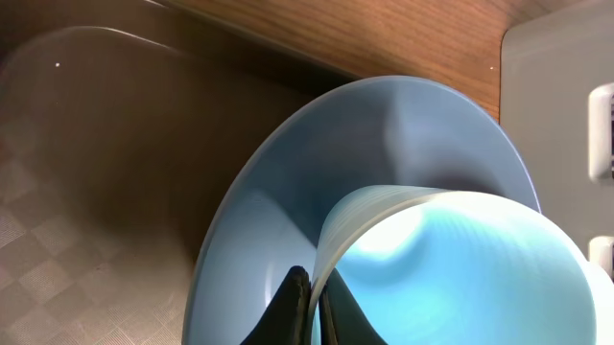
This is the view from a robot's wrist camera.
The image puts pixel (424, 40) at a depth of 220 mm.
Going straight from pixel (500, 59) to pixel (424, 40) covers 87 mm.
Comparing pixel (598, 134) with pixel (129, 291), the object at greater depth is pixel (598, 134).
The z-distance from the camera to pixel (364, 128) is 155 mm.
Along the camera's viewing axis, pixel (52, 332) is 117 mm out.
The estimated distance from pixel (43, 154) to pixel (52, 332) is 68 mm.
